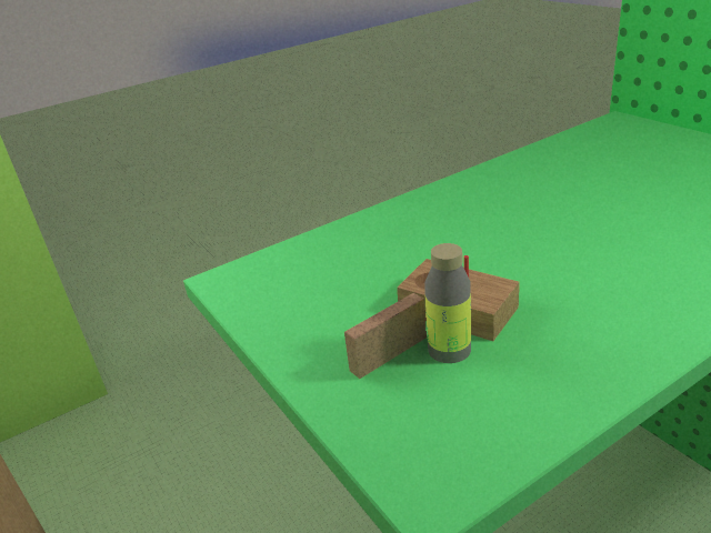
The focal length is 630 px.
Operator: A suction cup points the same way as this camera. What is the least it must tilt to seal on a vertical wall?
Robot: 32 degrees
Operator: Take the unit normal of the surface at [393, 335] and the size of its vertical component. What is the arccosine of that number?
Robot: 90 degrees
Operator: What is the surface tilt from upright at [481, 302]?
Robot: 90 degrees
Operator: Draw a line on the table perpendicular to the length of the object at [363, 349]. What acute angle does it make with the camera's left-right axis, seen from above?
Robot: 55 degrees
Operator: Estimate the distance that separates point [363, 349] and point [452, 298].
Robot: 10 centimeters
